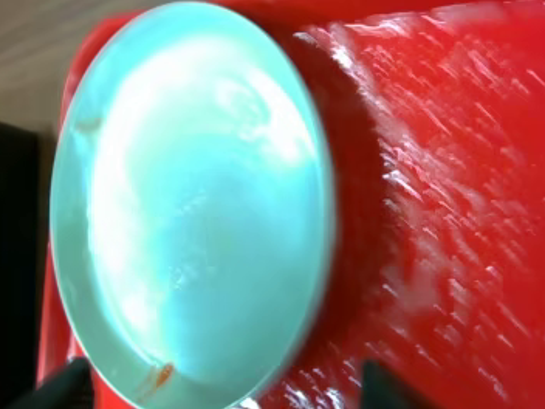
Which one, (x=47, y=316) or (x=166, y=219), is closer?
(x=166, y=219)

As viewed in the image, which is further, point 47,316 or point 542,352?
point 47,316

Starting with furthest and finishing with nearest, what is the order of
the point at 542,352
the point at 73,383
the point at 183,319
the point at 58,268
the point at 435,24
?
the point at 58,268, the point at 183,319, the point at 435,24, the point at 542,352, the point at 73,383

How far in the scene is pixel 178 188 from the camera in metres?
0.24

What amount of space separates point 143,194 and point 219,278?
0.220 feet

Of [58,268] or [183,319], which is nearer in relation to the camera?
[183,319]

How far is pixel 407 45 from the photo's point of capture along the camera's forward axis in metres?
0.18

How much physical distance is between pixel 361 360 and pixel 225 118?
115mm

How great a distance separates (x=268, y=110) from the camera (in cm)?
20.7

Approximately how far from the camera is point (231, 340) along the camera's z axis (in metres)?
0.22

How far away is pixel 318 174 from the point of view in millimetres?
185

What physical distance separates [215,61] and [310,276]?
104mm

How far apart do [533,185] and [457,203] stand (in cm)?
2.2

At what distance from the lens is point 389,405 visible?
3.13 inches

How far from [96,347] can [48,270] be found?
6.8 cm

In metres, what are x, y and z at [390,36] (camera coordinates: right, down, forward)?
(0.041, -0.059, 0.181)

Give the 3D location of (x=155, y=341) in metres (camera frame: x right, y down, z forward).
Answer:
(-0.059, 0.069, 0.250)

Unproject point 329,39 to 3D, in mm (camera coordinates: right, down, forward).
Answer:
(21, -64, 196)

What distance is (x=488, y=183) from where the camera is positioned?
6.31 inches

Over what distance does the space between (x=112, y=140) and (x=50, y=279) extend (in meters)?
0.10

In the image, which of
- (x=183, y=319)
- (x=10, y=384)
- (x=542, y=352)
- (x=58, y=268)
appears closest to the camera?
(x=542, y=352)

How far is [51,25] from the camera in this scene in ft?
1.12

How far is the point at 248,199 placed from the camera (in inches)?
8.57
